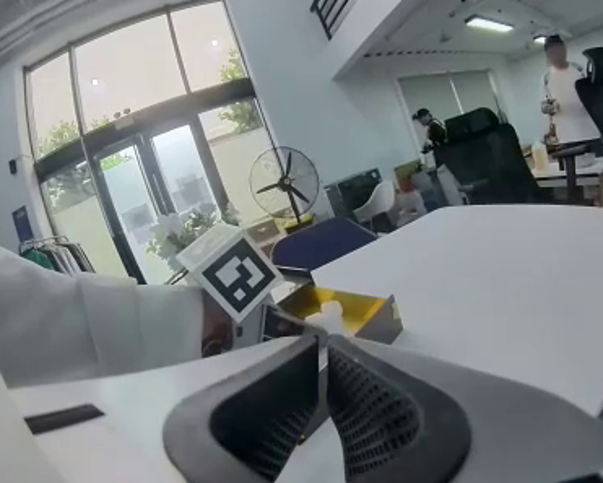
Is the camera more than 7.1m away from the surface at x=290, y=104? No.
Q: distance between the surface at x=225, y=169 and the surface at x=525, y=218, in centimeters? 347.7
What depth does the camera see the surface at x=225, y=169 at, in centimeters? 335.0
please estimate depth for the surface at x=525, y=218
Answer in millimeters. 400
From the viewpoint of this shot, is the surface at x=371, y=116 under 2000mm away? No.
